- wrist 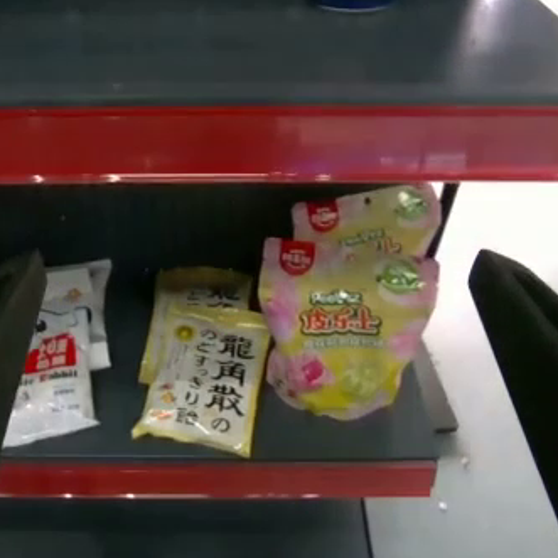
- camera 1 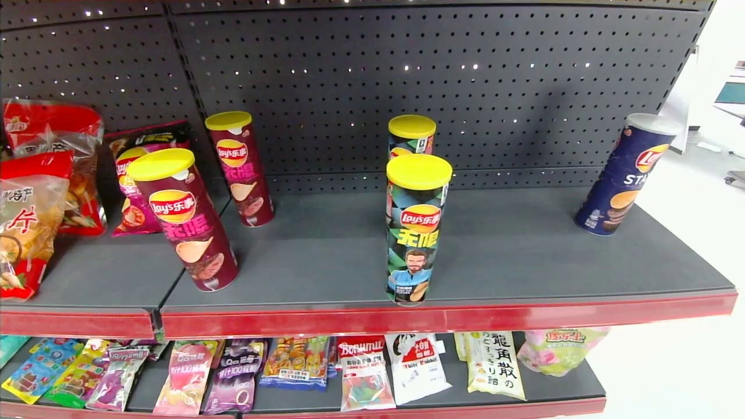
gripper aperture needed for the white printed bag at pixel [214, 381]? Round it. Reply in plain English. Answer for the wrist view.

The breadth of the white printed bag at pixel [214, 381] is about 0.12 m.

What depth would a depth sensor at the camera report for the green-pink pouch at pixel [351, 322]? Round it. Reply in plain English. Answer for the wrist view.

Looking through the camera, the green-pink pouch at pixel [351, 322] is about 0.57 m away.

